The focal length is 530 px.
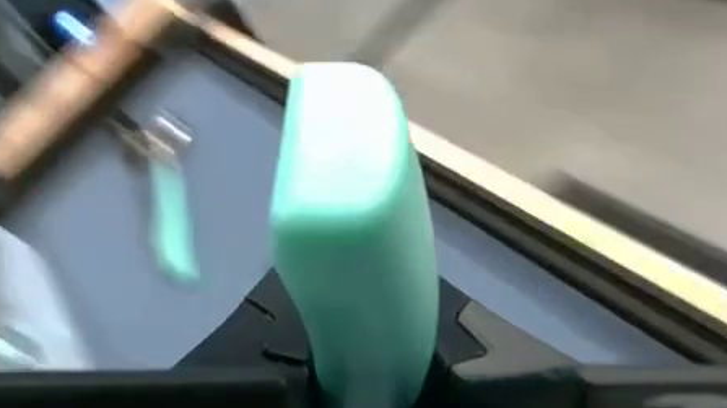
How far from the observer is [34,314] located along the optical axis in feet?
1.531

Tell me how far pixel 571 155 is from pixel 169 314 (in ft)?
3.738

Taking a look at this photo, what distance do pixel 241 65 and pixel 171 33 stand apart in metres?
0.140

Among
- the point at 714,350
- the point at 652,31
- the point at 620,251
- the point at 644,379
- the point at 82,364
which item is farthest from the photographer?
the point at 652,31

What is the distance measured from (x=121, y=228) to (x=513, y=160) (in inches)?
42.48

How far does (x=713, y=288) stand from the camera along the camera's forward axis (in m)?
0.289

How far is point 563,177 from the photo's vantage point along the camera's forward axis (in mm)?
1302

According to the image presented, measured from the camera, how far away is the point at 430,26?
1738 mm

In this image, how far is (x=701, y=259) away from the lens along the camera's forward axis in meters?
1.120

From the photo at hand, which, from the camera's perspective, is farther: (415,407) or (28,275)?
(28,275)

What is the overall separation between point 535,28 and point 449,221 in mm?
1389

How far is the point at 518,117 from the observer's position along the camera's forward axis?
1435 millimetres

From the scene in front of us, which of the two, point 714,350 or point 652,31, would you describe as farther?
point 652,31

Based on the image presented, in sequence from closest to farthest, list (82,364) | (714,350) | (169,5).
(714,350) < (82,364) < (169,5)

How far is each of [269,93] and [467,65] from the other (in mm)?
1202

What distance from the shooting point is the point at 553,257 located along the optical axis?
0.325 m

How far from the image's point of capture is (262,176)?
455 mm

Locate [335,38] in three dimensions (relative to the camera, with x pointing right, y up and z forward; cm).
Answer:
(-10.3, 60.2, 189.0)

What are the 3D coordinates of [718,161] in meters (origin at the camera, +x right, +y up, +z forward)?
(0.743, 0.092, 1.201)

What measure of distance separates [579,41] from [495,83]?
0.809 feet

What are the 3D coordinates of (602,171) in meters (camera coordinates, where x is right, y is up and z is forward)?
(0.542, 0.077, 1.277)

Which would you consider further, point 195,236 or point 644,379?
point 195,236

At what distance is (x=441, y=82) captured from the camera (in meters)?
1.595
